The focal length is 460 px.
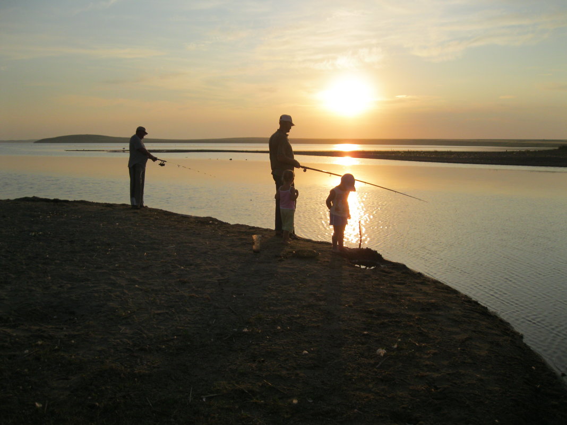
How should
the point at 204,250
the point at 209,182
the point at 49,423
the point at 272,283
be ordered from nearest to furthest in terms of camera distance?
the point at 49,423
the point at 272,283
the point at 204,250
the point at 209,182

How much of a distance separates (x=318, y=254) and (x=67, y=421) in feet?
15.1

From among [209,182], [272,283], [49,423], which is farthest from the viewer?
[209,182]

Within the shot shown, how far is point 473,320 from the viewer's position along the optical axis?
5.01 m

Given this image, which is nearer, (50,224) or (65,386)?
(65,386)

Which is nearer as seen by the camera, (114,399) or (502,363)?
(114,399)

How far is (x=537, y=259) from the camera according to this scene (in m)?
8.16

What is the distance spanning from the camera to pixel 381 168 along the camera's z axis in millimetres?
34406

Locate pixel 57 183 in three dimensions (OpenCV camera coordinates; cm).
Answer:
(-1013, -131, 2066)

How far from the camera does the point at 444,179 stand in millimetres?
24812

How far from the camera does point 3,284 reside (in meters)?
4.93

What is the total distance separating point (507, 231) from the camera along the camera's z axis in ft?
35.3

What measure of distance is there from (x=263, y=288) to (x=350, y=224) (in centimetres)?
641

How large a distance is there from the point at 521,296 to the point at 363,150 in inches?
2738

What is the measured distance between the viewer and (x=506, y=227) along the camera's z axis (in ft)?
36.8

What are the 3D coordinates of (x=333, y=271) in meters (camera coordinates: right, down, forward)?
(0.69, 0.82, 6.38)

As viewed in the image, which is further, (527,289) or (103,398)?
(527,289)

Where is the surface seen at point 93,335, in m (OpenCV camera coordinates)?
(-1.63, 1.06, 3.97)

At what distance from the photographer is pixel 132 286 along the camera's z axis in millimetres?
5160

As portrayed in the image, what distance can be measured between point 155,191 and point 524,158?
34.9 metres

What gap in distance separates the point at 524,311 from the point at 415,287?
134 centimetres

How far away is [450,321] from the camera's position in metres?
4.89

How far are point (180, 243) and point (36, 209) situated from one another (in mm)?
4090
